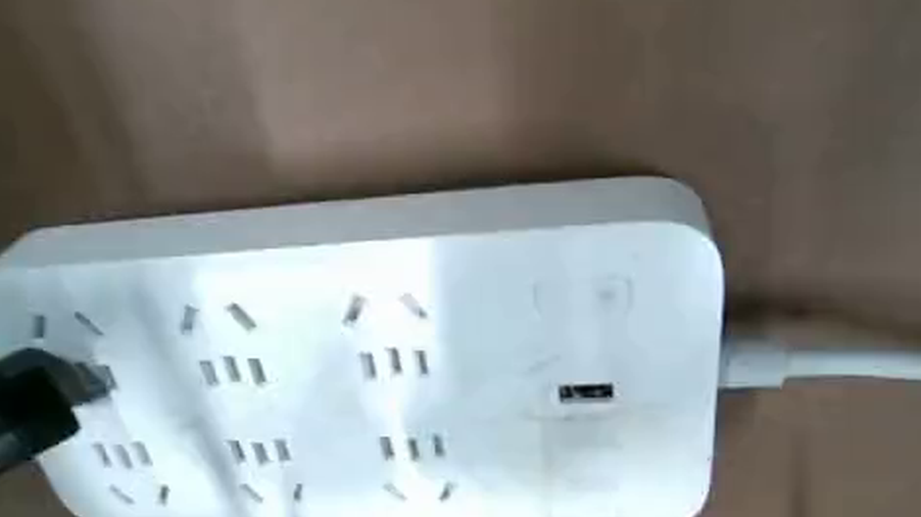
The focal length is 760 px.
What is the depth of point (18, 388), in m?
0.184
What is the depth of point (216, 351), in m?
0.183
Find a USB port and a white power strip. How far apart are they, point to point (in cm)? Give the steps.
USB port: at (588, 390), depth ≈ 17.5 cm
White power strip: at (481, 361), depth ≈ 17.5 cm
Offset in the image plane ≈ 2.6 cm
Depth offset = 17.5 - 17.5 = 0.0 cm
Total distance = sqrt(offset in the image plane^2 + depth offset^2) = sqrt(2.6^2 + 0.0^2) = 2.6 cm
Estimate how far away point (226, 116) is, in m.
0.179
